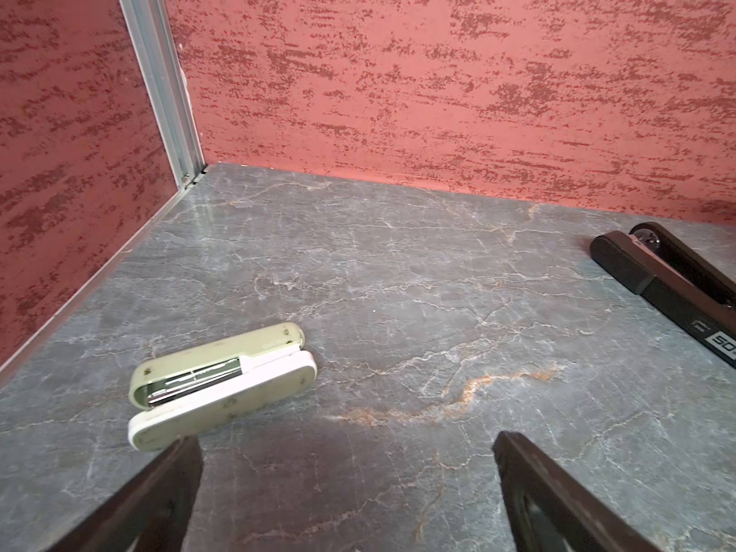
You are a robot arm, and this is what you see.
- Find which of the point at (128, 192) and the point at (616, 405) lies farther from the camera.
- Comparing the point at (616, 405) and the point at (128, 192), the more distant object is the point at (128, 192).
- Estimate the camera's range to the point at (318, 493).
- Measured from the camera, the point at (318, 493) is 0.167 meters away.
- Compute the depth of the point at (112, 437) in camera coordinates.
- The camera sees the point at (112, 437) at a depth of 0.172 meters.
- The point at (616, 405) is how far from the point at (112, 437)?
- The segment joining the point at (112, 437) and the point at (616, 405) has a length of 0.326 meters.
- How far is the point at (706, 497) from me, looking through this camera?
- The camera is separated from the point at (706, 497) by 0.193 meters.
- What is the true 3D distance from the point at (318, 493) to the point at (706, 497)?
- Between the point at (318, 493) and the point at (706, 497), the distance is 0.224 meters.
- What's the range from the camera to the point at (453, 400)?
- The depth of the point at (453, 400) is 0.215 meters.
- Tell me the distance from the viewpoint to the point at (360, 330).
- From where the picture was taken, the point at (360, 330) is about 0.246 meters away.
